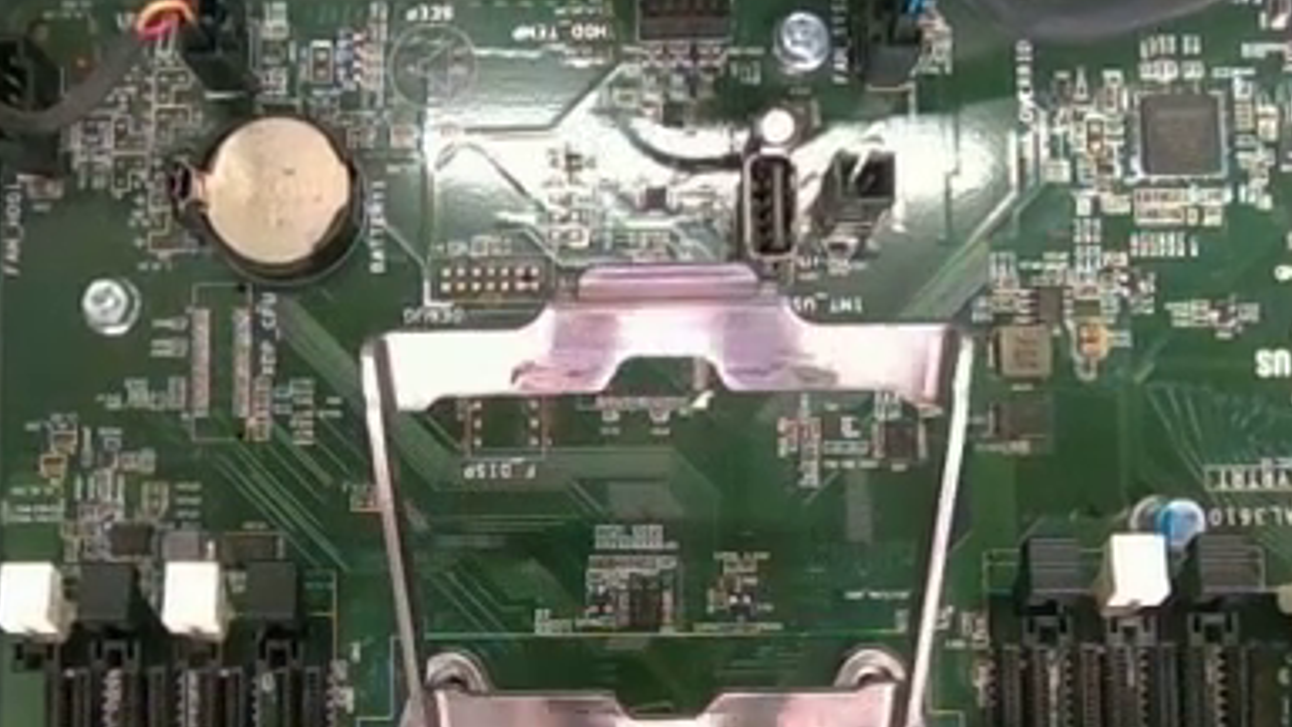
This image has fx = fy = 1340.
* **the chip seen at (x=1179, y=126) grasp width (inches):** 0.5
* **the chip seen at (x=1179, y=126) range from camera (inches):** 7.1
